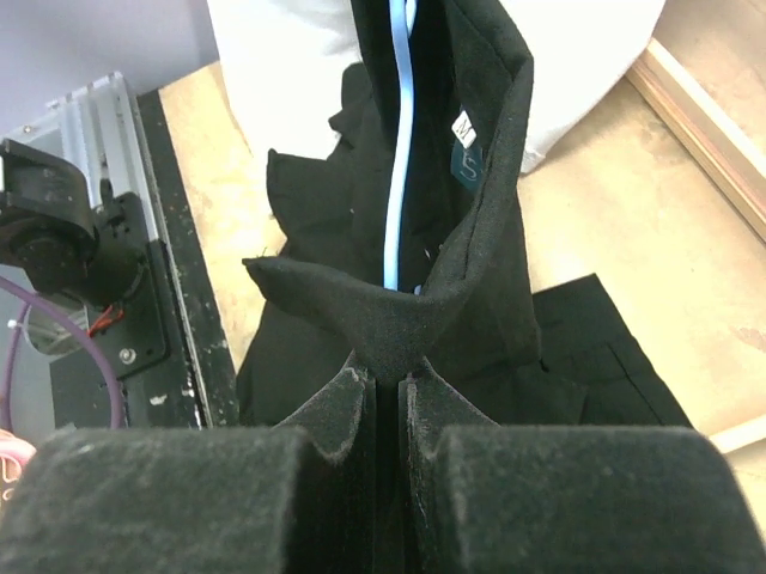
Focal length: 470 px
1. Operator question: is the cloth located at column 315, row 206 to the gripper's left in this view?
yes
2. would 9.5 cm of forward travel leave the gripper short of the cloth located at column 315, row 206
yes
